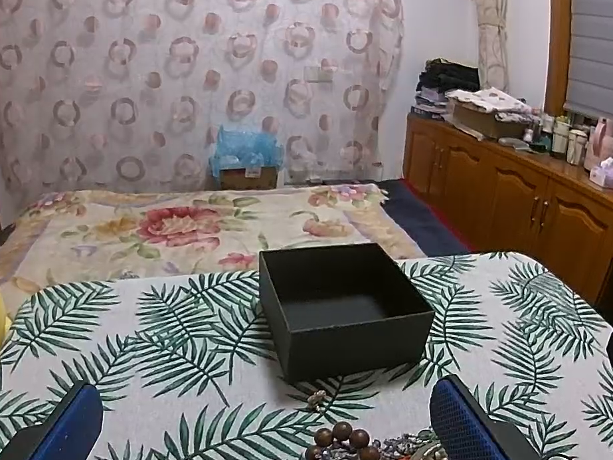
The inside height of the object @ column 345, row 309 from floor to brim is 54 mm.
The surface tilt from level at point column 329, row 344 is 90 degrees.
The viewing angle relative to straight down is 65 degrees.
